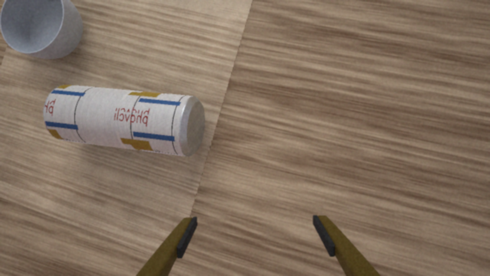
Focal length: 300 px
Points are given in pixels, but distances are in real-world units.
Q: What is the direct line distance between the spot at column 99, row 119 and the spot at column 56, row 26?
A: ~14.8 centimeters
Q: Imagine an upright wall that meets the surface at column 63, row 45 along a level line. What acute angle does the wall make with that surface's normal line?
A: ~84 degrees
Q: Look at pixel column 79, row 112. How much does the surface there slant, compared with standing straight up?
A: ~90 degrees
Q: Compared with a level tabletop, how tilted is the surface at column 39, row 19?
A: ~0 degrees
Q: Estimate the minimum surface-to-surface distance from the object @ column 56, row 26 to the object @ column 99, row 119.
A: ~4.3 centimeters
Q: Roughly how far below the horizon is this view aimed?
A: ~80 degrees
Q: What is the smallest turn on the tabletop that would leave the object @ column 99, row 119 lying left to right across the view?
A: ~7 degrees
